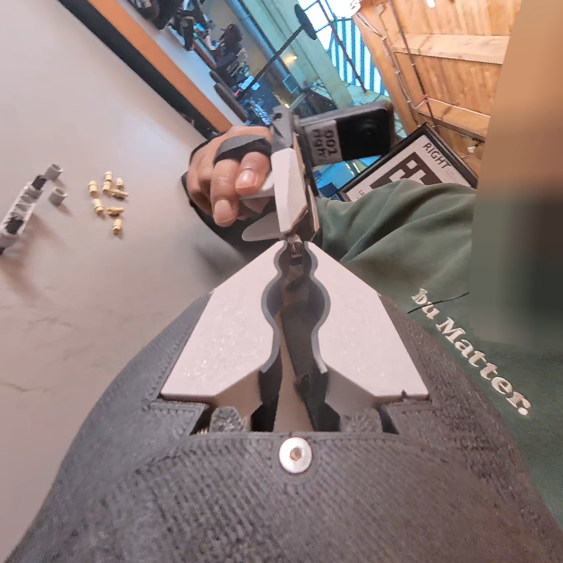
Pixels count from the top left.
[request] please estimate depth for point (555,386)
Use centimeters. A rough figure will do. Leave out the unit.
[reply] 18
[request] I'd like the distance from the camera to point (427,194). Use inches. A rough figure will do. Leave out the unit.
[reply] 14
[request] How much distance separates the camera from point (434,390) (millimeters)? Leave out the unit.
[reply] 65
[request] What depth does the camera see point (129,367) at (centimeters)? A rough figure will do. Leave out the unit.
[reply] 7
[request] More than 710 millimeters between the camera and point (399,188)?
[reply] no
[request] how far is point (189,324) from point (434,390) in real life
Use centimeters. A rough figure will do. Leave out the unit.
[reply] 7
